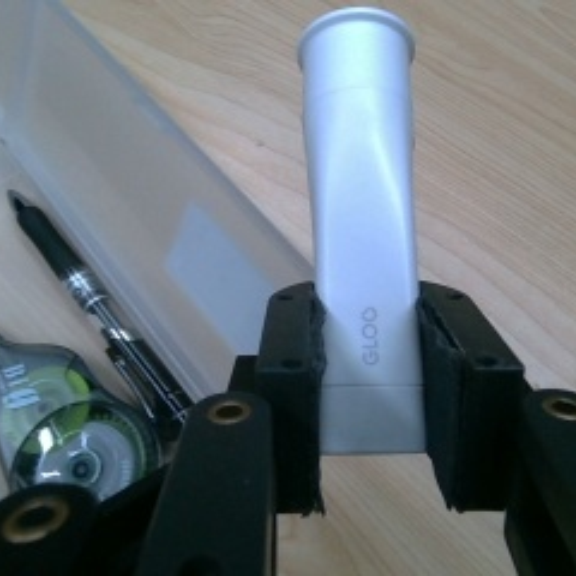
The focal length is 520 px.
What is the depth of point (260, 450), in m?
0.06
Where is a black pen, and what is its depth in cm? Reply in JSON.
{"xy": [94, 313], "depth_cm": 21.2}
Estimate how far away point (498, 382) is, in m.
0.07
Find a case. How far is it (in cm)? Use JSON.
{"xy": [111, 190], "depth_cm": 23.9}
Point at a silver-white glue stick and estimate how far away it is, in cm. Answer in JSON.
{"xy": [363, 226], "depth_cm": 10.5}
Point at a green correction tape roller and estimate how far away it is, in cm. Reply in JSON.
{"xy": [58, 416], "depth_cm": 17.4}
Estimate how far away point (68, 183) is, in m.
0.24
